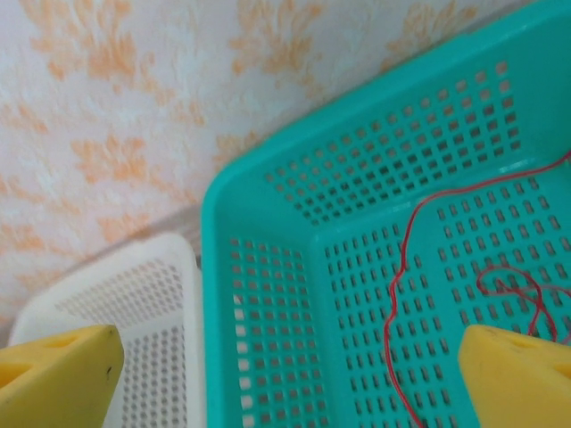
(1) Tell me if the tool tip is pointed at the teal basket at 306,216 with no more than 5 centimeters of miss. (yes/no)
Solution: No.
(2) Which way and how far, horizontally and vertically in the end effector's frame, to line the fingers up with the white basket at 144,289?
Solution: Shift 14 centimeters to the left and 14 centimeters down.
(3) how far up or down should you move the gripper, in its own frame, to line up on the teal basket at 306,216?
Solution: The up/down move of the end effector in its own frame that lines it up with the teal basket at 306,216 is 6 centimeters down.
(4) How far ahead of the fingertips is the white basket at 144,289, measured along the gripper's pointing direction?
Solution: Something like 20 centimeters.
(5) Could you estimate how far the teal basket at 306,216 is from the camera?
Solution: The depth is 30 centimeters.
